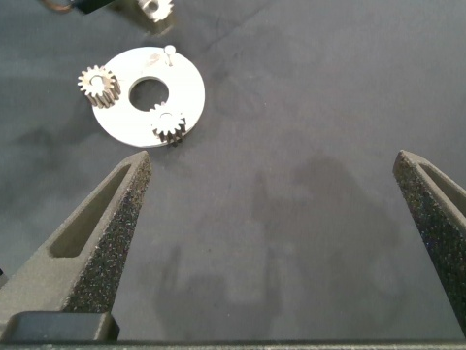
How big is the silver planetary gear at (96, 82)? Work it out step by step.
Real size ≈ 4.8 cm
Edge pixels: (87, 70), (114, 103)
Apparent size = √((114 - 87)² + (103 - 70)²) = 43 px
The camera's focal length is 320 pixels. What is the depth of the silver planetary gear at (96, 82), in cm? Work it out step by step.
Distance from the camera = focal length · real size / apparent size = 320 · 4.8 / 43 = 35.7 cm
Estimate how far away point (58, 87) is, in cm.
39.3
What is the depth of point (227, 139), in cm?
39.2
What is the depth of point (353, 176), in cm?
39.2
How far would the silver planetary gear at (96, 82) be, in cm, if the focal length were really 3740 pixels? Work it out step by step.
Distance from the camera = focal length · real size / apparent size = 3740 · 4.8 / 43 = 417.5 cm
